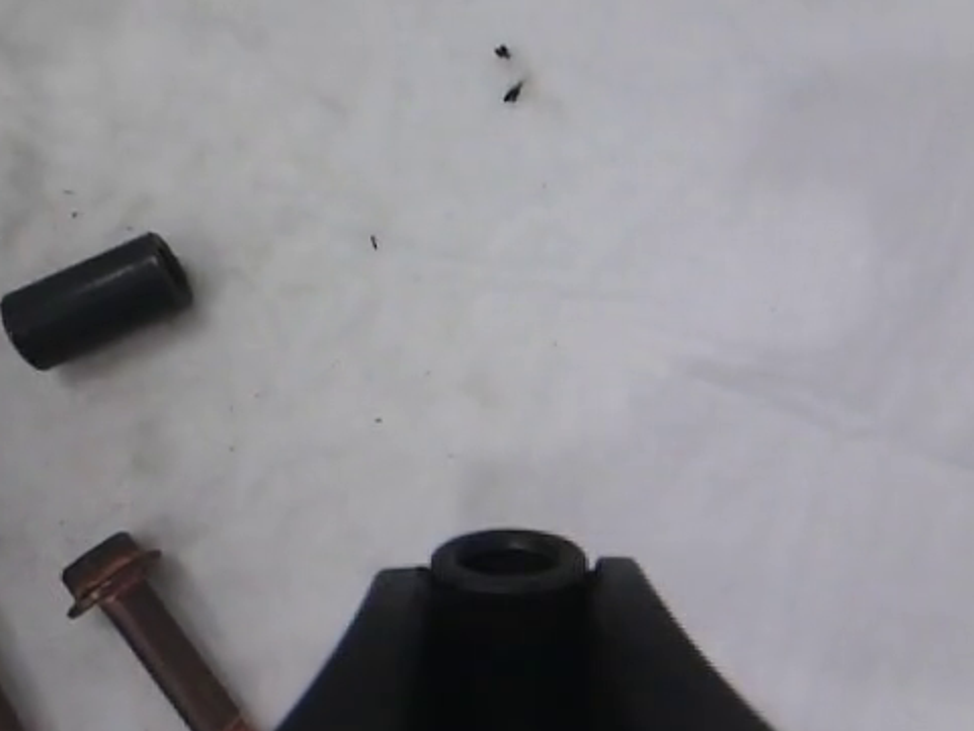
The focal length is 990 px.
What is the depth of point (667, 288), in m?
0.215
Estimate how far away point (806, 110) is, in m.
0.219
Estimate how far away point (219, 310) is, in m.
0.213
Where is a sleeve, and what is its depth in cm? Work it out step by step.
Position in the image: (509, 711)
Edge pixels: (433, 699), (587, 701)
Span in the image = √((587 - 433)² + (701 - 699)²) = 154 px
Actual span ≈ 1.6 cm
Depth = focal length × actual span / span in the image = 990 × 1.6 / 154 = 10.3 cm
